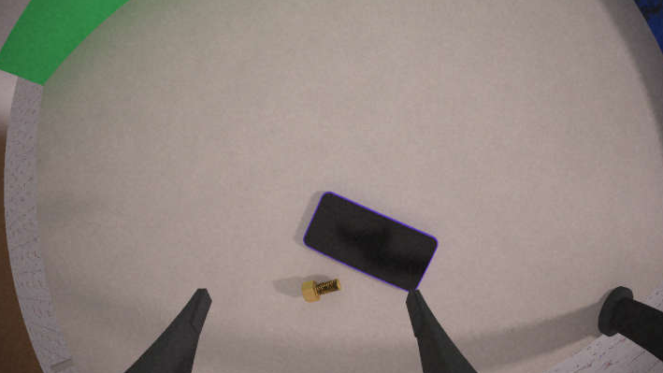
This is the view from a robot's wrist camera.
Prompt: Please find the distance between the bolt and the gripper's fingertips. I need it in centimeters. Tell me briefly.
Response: The bolt sits 22.6 centimetres from the gripper's fingertips.

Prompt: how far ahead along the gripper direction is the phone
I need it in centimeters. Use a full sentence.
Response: The gripper's remaining advance to be level with the phone is 18.1 centimetres.

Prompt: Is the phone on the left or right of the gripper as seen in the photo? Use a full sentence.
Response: For alignment with the phone, the direction of travel is right.

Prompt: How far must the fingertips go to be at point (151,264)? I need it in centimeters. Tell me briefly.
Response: Point (151,264) lies roughly 41.8 centimetres from the fingertips.

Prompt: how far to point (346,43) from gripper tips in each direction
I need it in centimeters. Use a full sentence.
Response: The displacement from the fingertips to point (346,43) in the end-effector frame is 4.0 centimetres right, 11.2 centimetres up and 33.3 centimetres forward.

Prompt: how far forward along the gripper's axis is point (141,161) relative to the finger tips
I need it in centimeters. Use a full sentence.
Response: Point (141,161) lies ahead of the gripper tips, along the gripper axis, by 30.6 centimetres.

